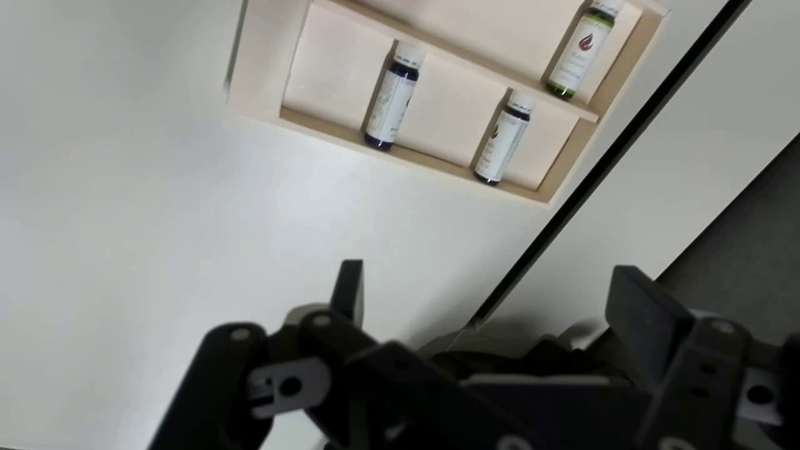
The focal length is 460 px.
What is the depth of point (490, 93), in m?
0.372
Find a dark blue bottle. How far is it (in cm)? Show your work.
Location: (393, 100)
Opposite edges: (375, 146), (413, 46)
Span in pixels = √((413 − 375)² + (146 − 46)²) = 107 px
Actual span ≈ 7.8 cm
Depth = focal length × actual span / span in pixels = 460 × 7.8 / 107 = 33.5 cm
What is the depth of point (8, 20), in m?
0.291
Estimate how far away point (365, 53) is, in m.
0.338
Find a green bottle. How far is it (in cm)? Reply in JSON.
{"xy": [578, 52], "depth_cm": 34.7}
